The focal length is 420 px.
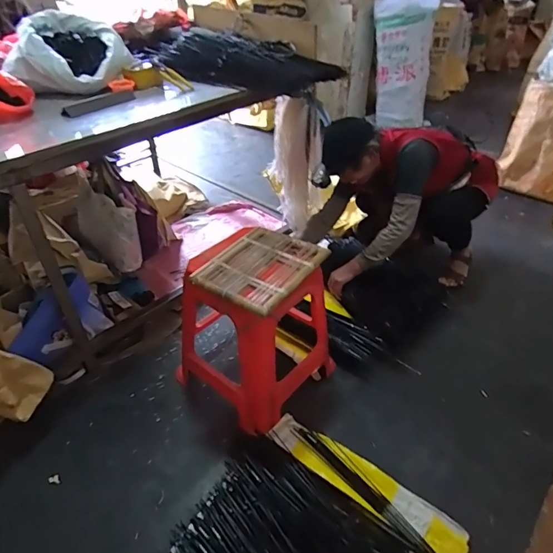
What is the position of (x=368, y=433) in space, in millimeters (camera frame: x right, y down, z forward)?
(264, 452, 1204)

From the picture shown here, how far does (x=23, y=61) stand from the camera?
118.8cm

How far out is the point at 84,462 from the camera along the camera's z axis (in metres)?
1.146

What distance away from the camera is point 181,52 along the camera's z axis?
1445 millimetres

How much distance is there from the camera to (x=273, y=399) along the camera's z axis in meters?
1.157

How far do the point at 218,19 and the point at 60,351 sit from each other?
4.565ft

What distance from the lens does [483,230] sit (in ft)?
6.185

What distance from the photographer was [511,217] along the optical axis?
6.491 feet

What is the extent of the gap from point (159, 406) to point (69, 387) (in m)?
0.284

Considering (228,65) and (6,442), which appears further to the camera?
(228,65)

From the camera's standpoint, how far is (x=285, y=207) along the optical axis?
5.834 feet

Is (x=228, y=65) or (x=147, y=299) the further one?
(x=147, y=299)

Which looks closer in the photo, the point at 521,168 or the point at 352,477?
the point at 352,477

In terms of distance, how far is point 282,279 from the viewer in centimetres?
102.1

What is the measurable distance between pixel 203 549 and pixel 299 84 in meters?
1.314

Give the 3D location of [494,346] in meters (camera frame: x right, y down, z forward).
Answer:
(0.733, 0.236, 1.400)

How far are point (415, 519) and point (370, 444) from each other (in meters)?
0.213

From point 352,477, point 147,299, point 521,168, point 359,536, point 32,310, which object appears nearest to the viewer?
point 359,536

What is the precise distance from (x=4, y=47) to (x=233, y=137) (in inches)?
59.71

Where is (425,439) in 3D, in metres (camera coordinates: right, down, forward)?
(0.411, 0.450, 1.152)

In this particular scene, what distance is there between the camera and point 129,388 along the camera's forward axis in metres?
1.312

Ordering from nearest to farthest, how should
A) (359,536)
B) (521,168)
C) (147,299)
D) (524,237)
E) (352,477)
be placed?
(359,536) < (352,477) < (147,299) < (524,237) < (521,168)

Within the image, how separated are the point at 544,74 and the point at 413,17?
0.790 meters
